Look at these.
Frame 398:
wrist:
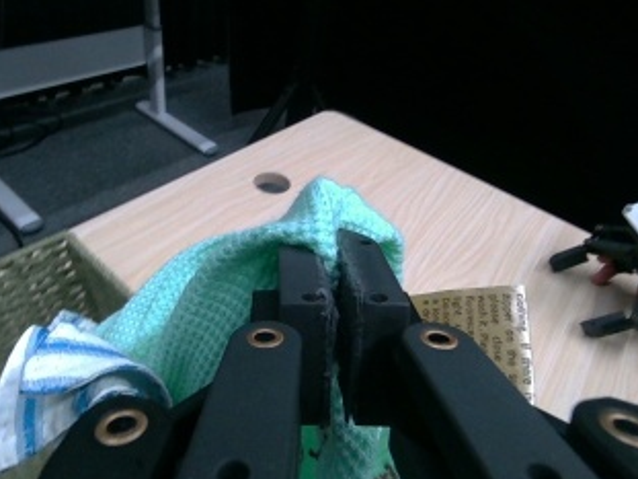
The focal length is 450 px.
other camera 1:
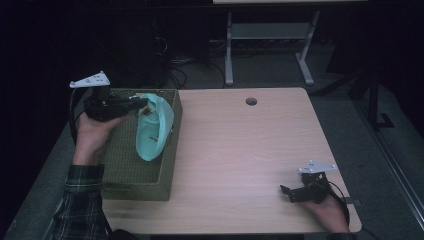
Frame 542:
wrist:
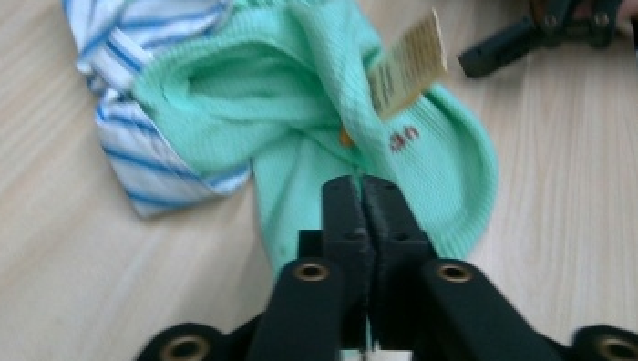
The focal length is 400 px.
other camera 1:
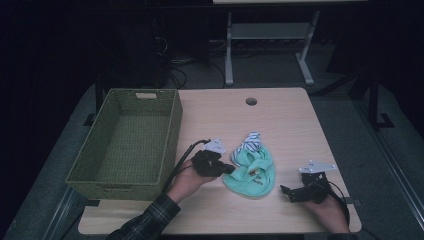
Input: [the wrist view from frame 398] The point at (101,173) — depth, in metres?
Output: I'd estimate 1.63 meters.
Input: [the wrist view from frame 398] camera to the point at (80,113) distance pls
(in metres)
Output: I'd estimate 1.91 meters.
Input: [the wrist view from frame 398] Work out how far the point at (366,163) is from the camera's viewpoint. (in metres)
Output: Roughly 0.67 meters.
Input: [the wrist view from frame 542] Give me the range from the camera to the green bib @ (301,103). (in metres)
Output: Maybe 0.18 meters.
